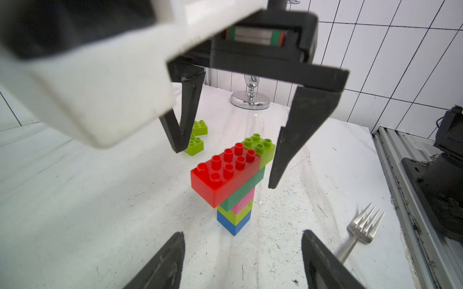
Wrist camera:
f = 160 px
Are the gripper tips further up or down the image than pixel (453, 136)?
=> The gripper tips are further down in the image.
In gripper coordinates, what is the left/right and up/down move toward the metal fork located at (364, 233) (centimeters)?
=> To center the metal fork located at (364, 233) on the tool axis, the gripper moves 15.9 cm to the right and 10.1 cm down.
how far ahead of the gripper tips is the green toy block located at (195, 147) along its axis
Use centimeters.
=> 20.7 cm more.
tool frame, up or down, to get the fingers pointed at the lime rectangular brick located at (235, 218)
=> Move down.
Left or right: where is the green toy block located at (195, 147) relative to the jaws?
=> Left, no doubt.
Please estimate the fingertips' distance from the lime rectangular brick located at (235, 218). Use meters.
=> I'd put it at 0.086 m.
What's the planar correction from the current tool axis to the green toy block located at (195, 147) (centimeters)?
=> The gripper should go 8.3 cm to the left and 5.4 cm down.
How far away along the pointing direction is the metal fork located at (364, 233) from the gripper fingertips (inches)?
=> Roughly 3.0 in ahead of the tips.
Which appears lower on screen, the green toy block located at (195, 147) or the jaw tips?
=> In the picture, the jaw tips appear lower than the green toy block located at (195, 147).
